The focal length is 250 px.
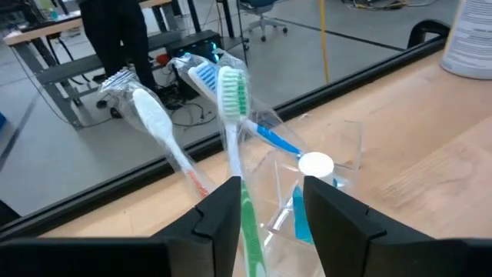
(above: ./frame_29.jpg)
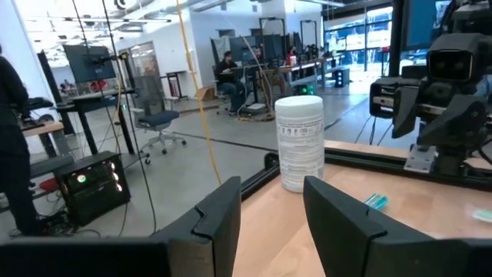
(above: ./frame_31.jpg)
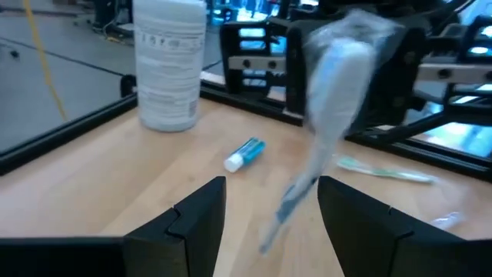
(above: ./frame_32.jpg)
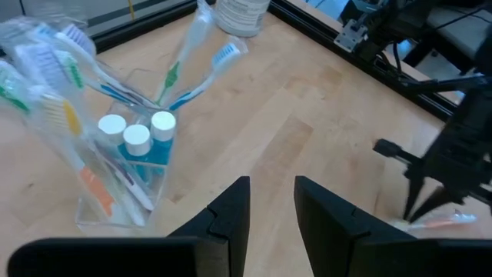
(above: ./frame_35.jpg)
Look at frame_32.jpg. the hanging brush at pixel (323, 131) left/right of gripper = right
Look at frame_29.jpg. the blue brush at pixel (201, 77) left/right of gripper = left
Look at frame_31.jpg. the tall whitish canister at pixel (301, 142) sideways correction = 10 centimeters right
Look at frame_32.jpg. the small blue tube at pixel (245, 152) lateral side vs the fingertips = left
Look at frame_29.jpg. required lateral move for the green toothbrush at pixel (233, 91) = left
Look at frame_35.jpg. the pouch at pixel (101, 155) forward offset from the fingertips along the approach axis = 7 centimeters
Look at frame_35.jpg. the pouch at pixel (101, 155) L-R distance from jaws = 12 centimeters left
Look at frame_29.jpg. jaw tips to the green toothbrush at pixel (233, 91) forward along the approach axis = 4 centimeters
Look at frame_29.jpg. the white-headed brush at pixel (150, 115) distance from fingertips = 7 centimeters
